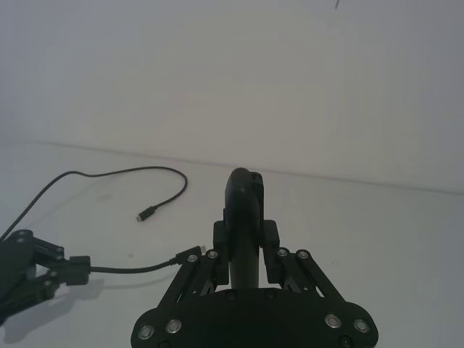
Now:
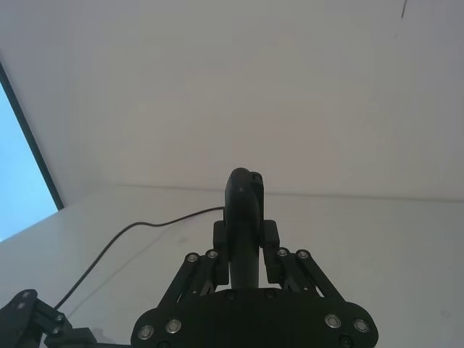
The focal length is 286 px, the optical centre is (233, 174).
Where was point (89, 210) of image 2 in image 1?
[10, 157]
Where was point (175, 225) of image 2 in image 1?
[108, 179]
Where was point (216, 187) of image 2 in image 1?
[156, 148]
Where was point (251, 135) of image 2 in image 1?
[195, 98]
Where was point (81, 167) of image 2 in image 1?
[4, 112]
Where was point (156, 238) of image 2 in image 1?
[86, 188]
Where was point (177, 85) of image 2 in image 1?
[124, 33]
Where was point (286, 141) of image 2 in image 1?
[229, 108]
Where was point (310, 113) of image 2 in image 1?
[254, 82]
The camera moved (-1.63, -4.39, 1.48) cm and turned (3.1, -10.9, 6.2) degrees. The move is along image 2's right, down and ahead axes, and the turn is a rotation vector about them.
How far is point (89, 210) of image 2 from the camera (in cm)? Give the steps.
Match in image 1: (10, 157)
Lens distortion: small
Corrected for the turn = (10, 157) rotated by (-3.1, 10.9, -6.2) degrees = (87, 192)
Disparity in y = 192 - 210 = -18 px
Pixels from centre = 192 - 174 = 18 px
Depth = (focal length * move down - pixels from centre * move ahead) / disparity = (286 * (-4.39) - 18 * 1.48) / (-18) = (-1255.54 - 26.64) / (-18) = -1282.18 / (-18) = 71.2 cm
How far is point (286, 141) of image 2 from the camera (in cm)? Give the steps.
Match in image 1: (229, 108)
Lens distortion: small
Corrected for the turn = (229, 108) rotated by (-3.1, 10.9, -6.2) degrees = (277, 121)
Disparity in y = 121 - 141 = -20 px
Pixels from centre = 121 - 174 = -53 px
Depth = (focal length * move down - pixels from centre * move ahead) / disparity = (286 * (-4.39) - (-53) * 1.48) / (-20) = (-1255.54 - (-78.44)) / (-20) = -1177.1 / (-20) = 58.9 cm
